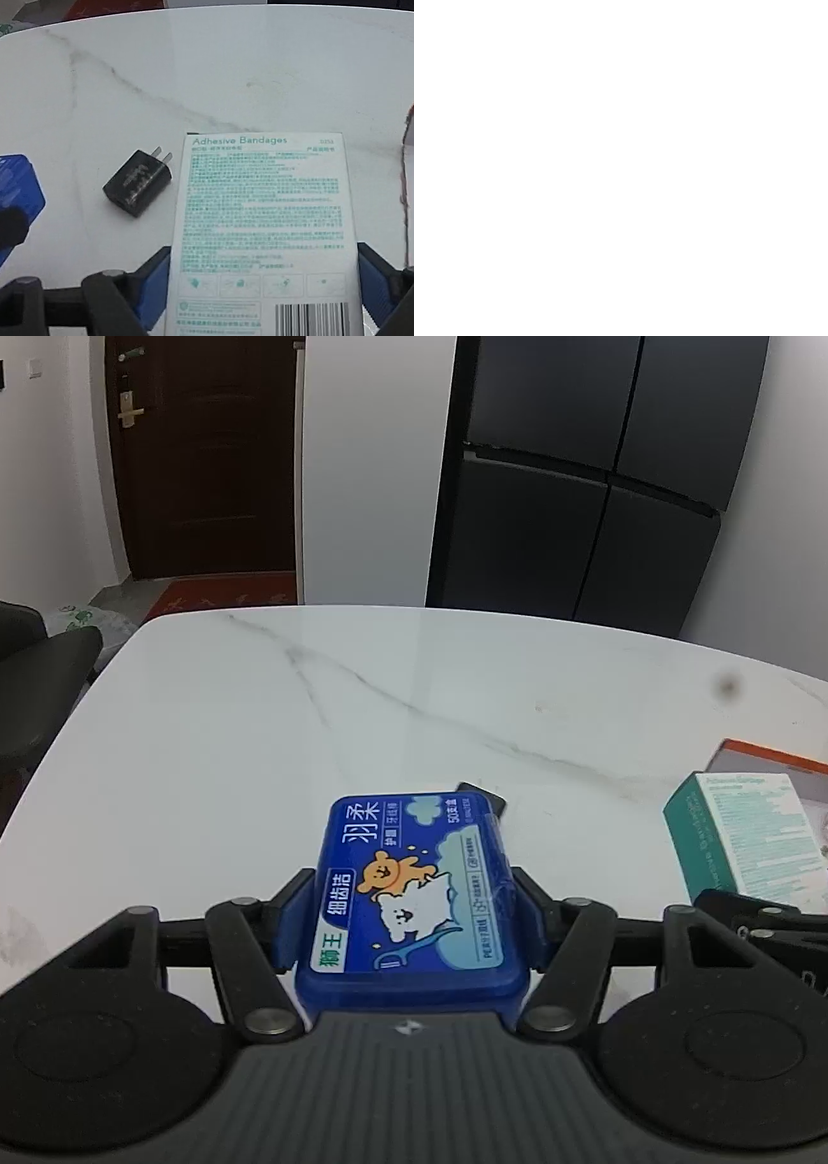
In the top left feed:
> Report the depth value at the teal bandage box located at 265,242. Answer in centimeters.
about 12.7 centimeters
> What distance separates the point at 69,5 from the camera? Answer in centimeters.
about 212.7 centimeters
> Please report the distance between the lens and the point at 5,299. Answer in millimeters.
about 81 millimeters
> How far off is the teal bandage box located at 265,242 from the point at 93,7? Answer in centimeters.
about 222.8 centimeters
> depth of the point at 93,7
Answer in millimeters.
about 2044 millimeters
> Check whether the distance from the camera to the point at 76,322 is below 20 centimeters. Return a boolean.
true
